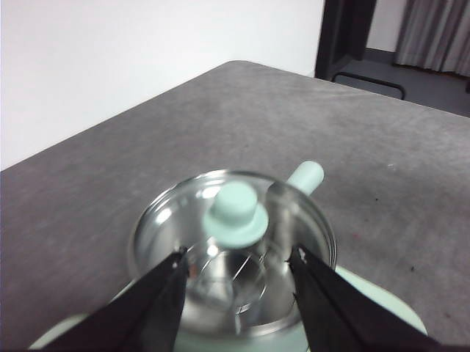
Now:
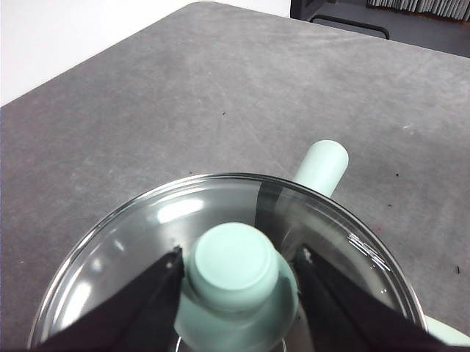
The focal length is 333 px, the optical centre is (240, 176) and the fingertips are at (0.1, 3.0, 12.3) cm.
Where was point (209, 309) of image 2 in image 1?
[222, 220]
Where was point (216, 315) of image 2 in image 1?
[226, 224]
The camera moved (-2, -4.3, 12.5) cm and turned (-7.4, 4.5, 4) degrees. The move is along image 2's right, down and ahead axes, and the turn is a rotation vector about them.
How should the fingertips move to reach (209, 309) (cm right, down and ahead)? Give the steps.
Same point in image 1: (222, 220)
Lens distortion: small
Without the rotation = (222, 220) rotated by (7.4, -4.5, -4) degrees = (197, 179)
Parallax in y = 179 - 309 = -130 px
Pixels from centre = 179 - 176 = 3 px
Depth = (focal length · move down - pixels from centre · move ahead) / parallax = (333 · (-4.3) - 3 · 12.5) / (-130) = (-1431.9 - 37.5) / (-130) = -1469.4 / (-130) = 11.3 cm
Right of the camera = (x - centre x) · depth / focal length = (209 - 240) · 11.3 / 333 = -1.1 cm
Down from the camera = (y - centre y) · depth / focal length = (309 - 176) · 11.3 / 333 = 4.5 cm
From the fingertips = (right, down, depth) - fingertips = (-1.1, 4.5, 11.3) - (0.1, 3.0, 12.3) = (-1.2, 1.5, -1.0) cm
Between the fingers? maybe
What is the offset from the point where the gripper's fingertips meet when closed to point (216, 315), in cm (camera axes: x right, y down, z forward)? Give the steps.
Same point in image 1: (226, 224)
Lens distortion: small
Without the rotation = (226, 224) rotated by (7.4, -4.5, -4) degrees = (202, 183)
Parallax in y = 183 - 315 = -132 px
Pixels from centre = 183 - 176 = 7 px
Depth = (focal length · move down - pixels from centre · move ahead) / parallax = (333 · (-4.3) - 7 · 12.5) / (-132) = (-1431.9 - 87.5) / (-132) = -1519.4 / (-132) = 11.5 cm
Right of the camera = (x - centre x) · depth / focal length = (216 - 240) · 11.5 / 333 = -0.8 cm
Down from the camera = (y - centre y) · depth / focal length = (315 - 176) · 11.5 / 333 = 4.8 cm
From the fingertips = (right, down, depth) - fingertips = (-0.8, 4.8, 11.5) - (0.1, 3.0, 12.3) = (-0.9, 1.8, -0.8) cm
Between the fingers? maybe
